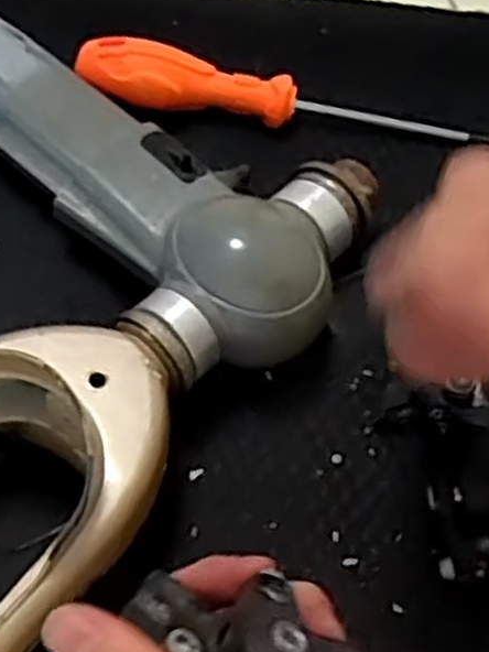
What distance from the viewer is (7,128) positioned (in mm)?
402

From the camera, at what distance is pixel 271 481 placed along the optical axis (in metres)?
0.371

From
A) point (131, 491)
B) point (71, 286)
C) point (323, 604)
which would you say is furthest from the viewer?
point (71, 286)

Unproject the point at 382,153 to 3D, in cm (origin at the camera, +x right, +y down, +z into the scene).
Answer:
(6.6, -8.4, 44.1)

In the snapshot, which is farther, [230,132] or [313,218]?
[230,132]

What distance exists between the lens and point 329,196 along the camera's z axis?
1.274ft

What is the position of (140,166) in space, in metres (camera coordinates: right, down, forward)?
(-0.046, -0.071, 0.388)

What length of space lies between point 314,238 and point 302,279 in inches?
0.84

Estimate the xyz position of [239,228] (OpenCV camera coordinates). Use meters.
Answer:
(-0.003, -0.040, 0.368)

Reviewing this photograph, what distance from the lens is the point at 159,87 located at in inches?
16.61

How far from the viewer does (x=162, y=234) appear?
373 mm

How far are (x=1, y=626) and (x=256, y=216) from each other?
0.189m

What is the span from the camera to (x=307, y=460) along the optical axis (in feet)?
1.236

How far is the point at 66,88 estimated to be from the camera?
41.4cm

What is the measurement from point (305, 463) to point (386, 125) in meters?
0.174

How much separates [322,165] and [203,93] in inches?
2.92

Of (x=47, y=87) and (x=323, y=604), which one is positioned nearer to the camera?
(x=323, y=604)

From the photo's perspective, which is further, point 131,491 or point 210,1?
point 210,1

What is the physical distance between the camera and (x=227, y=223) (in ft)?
1.211

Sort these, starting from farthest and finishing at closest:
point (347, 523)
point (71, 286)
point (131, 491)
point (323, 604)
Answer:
point (71, 286) > point (347, 523) > point (131, 491) > point (323, 604)

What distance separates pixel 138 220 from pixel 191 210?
24 mm

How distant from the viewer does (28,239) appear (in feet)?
1.381

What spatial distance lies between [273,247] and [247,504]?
0.348 feet
